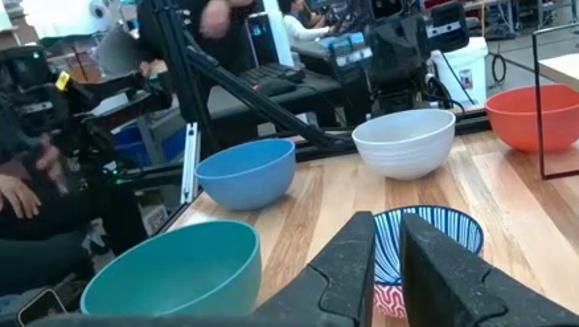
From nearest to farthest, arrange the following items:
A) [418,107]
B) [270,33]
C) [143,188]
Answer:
[418,107] < [143,188] < [270,33]

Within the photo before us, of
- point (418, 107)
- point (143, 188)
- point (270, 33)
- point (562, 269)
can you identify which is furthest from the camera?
point (270, 33)

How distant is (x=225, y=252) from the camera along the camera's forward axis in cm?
45.0

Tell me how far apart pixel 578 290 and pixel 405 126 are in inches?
15.57

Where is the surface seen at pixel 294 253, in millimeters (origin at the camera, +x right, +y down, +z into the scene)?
(7, 102, 488)

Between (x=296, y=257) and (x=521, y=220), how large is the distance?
0.248 metres

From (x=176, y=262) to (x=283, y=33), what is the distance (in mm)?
1564

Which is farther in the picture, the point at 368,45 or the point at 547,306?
the point at 368,45

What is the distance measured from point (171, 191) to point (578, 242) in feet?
2.384

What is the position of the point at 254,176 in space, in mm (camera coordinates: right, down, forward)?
(-46, 18, 608)

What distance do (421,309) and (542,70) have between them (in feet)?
1.483

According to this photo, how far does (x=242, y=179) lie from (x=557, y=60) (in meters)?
0.420

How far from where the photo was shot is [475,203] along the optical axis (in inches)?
19.24

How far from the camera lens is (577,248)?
365 mm

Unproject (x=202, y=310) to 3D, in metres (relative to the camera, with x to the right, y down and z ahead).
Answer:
(-0.064, 0.111, 0.335)

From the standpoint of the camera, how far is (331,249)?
0.081 m

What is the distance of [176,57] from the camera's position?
77.1 cm

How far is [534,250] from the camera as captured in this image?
1.238 ft

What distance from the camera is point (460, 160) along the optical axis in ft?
2.019

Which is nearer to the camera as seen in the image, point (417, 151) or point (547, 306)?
point (547, 306)

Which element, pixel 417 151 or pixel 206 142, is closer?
pixel 417 151

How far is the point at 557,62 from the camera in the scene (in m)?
0.424

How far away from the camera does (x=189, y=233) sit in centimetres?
46.1
